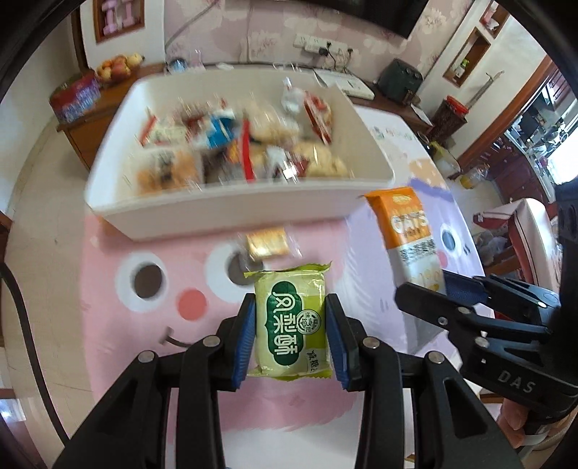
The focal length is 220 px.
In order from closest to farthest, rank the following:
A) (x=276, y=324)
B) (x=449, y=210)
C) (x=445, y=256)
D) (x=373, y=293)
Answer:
(x=276, y=324) < (x=373, y=293) < (x=445, y=256) < (x=449, y=210)

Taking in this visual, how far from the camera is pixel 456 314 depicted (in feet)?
0.302

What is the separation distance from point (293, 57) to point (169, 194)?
1387mm

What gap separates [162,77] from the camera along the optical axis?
0.728ft

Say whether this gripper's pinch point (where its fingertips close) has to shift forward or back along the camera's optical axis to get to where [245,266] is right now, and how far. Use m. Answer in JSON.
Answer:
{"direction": "forward", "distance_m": 0.104}

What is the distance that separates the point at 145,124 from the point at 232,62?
44.22 inches

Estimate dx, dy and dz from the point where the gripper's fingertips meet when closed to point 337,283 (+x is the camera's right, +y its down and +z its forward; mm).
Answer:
(58, 10, 119)

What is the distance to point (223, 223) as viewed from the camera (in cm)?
22.4

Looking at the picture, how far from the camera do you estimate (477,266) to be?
0.320 m

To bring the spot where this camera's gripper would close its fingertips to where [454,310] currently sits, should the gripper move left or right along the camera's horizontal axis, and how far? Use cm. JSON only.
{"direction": "right", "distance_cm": 9.4}

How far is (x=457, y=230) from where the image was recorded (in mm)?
339

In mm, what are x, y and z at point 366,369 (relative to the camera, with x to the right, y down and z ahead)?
(29, 46, 70)

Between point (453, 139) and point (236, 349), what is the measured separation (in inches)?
86.26

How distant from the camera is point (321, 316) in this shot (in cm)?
11.4

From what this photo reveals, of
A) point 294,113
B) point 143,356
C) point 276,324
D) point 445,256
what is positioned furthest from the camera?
point 445,256

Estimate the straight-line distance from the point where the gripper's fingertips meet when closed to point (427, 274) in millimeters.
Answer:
102

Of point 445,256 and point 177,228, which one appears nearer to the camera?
point 177,228

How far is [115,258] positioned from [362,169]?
1.059 ft

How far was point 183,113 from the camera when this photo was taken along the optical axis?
273mm

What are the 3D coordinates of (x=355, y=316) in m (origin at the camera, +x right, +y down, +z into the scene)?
(0.078, 0.083, 0.238)

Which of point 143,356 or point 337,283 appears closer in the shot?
point 143,356

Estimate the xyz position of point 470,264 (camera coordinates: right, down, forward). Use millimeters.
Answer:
(347, 39, 315)

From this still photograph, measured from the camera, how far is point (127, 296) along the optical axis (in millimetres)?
192

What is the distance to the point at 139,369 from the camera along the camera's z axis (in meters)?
0.057

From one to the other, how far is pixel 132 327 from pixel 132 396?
0.178m

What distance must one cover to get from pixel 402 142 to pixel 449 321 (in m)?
0.440

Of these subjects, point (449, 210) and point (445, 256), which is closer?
point (445, 256)
